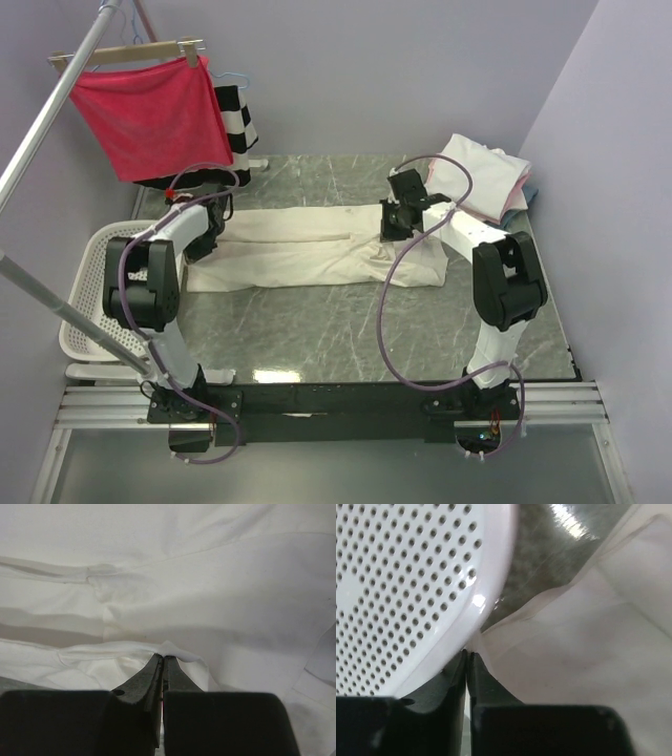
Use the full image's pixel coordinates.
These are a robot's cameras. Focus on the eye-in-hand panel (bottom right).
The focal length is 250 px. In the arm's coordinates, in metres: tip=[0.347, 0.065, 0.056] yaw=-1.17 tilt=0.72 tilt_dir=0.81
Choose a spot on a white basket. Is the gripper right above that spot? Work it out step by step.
White basket: pixel (391, 570)
Spot straight below the gripper: (490, 638)
Gap right in the picture ≈ -0.076 m
Gap up in the picture ≈ 0.051 m
Picture right, in the arm's axes = (cos(yaw), sin(yaw)) = (cos(-1.17), sin(-1.17)) = (0.390, -0.921)
Picture up, in the arm's axes = (-sin(yaw), cos(yaw)) = (0.921, 0.390)
Move = gap right × picture right + gap up × picture up = -0.076 × (0.390, -0.921) + 0.051 × (0.921, 0.390) = (0.017, 0.090) m
New position = tip + move = (0.347, 0.065) + (0.017, 0.090) = (0.364, 0.155) m
Length of the move = √(0.017² + 0.090²) = 0.092 m
Lined up (within 0.02 m)? 0.092 ≥ 0.02, so no
